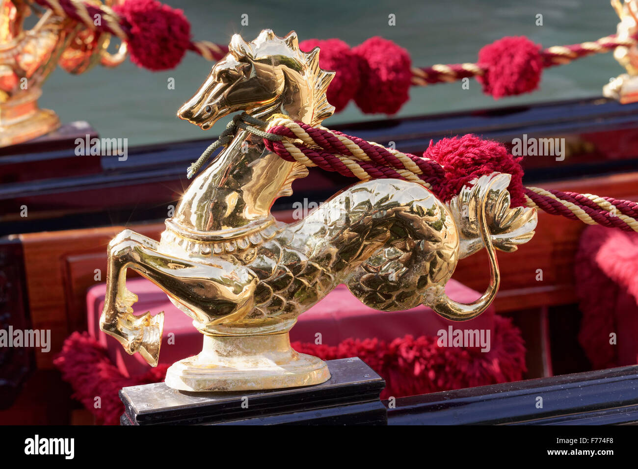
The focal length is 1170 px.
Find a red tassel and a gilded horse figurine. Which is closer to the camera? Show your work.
Red tassel: at (510, 66), depth ≈ 141.6 cm
Gilded horse figurine: at (304, 253), depth ≈ 70.3 cm
Comparison: 70.3 < 141.6
Closer to the camera: gilded horse figurine
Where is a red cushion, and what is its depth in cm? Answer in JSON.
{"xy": [310, 324], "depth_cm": 102.6}
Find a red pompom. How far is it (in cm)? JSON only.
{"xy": [474, 165], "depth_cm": 72.2}
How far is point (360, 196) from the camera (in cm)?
69.9
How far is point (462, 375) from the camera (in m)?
1.032
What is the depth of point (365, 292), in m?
0.722
